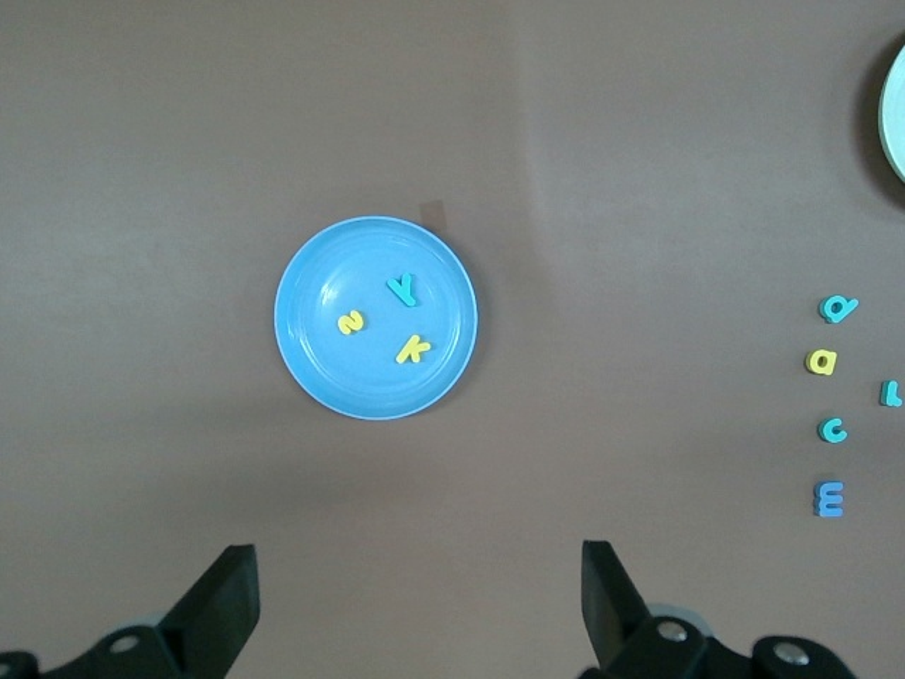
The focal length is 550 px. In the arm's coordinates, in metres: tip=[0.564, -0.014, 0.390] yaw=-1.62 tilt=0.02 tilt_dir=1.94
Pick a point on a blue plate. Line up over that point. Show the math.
Blue plate: at (378, 268)
Spot straight below the gripper: (455, 371)
Error right in the picture ≈ -0.075 m
Error up in the picture ≈ 0.102 m
Picture right, in the arm's axes = (cos(yaw), sin(yaw)) = (cos(-1.62), sin(-1.62)) = (-0.049, -0.999)
Picture up, in the arm's axes = (-sin(yaw), cos(yaw)) = (0.999, -0.049)
Move = error right · picture right + error up · picture up = -0.075 · (-0.049, -0.999) + 0.102 · (0.999, -0.049) = (0.106, 0.070) m
Goal = tip + move = (0.564, -0.014) + (0.106, 0.070) = (0.670, 0.056) m
Distance to move = √(0.106² + 0.070²) = 0.127 m
Already lined up (within 0.02 m)? 0.127 ≥ 0.02, so no
